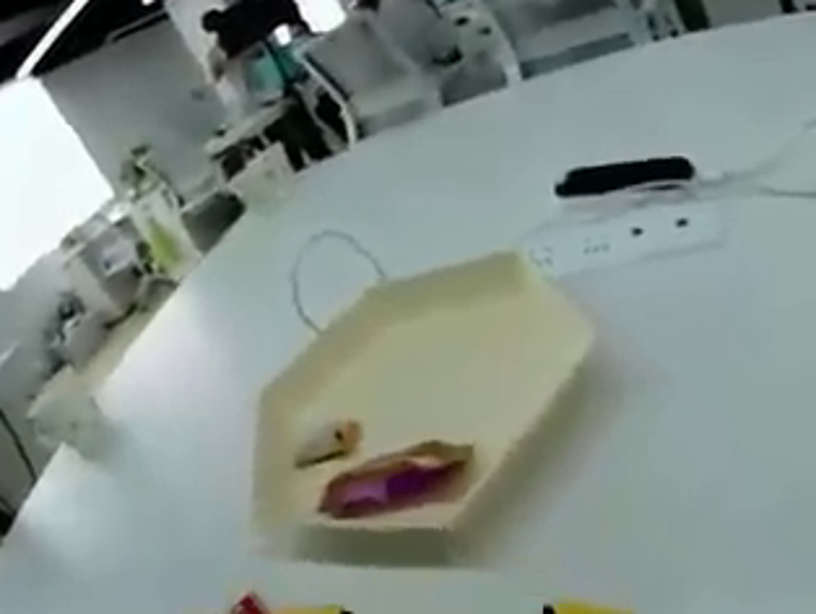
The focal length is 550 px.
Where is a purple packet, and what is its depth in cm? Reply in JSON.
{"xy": [388, 480], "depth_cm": 25.2}
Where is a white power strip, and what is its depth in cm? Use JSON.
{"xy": [622, 243], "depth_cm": 35.4}
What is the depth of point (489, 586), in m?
0.21
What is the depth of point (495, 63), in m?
1.89
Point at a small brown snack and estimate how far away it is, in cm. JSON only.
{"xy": [331, 443], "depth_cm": 31.1}
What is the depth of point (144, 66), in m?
4.68
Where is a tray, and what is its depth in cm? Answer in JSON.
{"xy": [479, 321], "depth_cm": 34.6}
